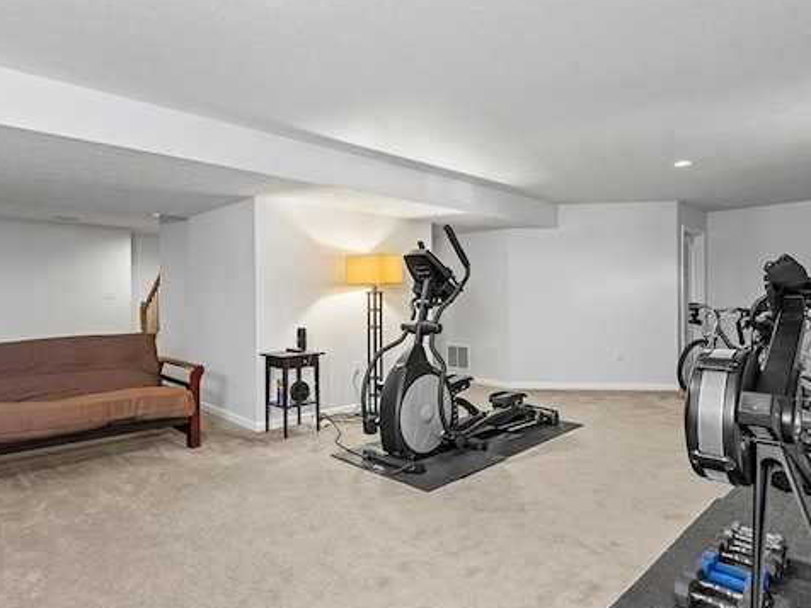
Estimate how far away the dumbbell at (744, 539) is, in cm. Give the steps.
Edges: (721, 533), (788, 548)
Physical size: about 29.2 cm
Size in pixels = sqrt((788 - 721)^2 + (548 - 533)^2) = 69 px
Focal length: about 540 px
Distance = focal length * physical size / size in pixels = 540 * 29.2 / 69 = 228.5 cm
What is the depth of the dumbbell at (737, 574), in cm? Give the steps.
Edges: (698, 558), (768, 585)
Physical size: about 28.7 cm
Size in pixels = sqrt((768 - 698)^2 + (585 - 558)^2) = 75 px
Distance = focal length * physical size / size in pixels = 540 * 28.7 / 75 = 206.6 cm
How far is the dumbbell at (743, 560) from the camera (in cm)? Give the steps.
Edges: (719, 556), (788, 559)
Physical size: about 28.2 cm
Size in pixels = sqrt((788 - 719)^2 + (559 - 556)^2) = 69 px
Distance = focal length * physical size / size in pixels = 540 * 28.2 / 69 = 220.7 cm
